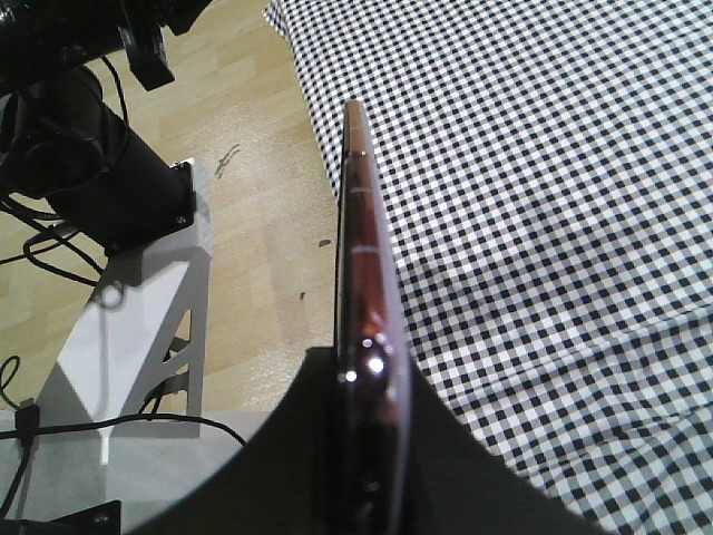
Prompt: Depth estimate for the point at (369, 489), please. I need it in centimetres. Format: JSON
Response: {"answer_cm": 8.1}

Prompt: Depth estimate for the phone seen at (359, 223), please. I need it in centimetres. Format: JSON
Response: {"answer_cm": 10.7}

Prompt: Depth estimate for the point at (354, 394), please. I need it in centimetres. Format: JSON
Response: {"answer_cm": 7.8}

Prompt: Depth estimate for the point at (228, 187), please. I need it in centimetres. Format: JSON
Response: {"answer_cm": 161.9}

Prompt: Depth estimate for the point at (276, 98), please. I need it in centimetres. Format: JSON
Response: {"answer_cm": 175.2}

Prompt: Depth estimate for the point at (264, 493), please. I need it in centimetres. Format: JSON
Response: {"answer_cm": 6.8}

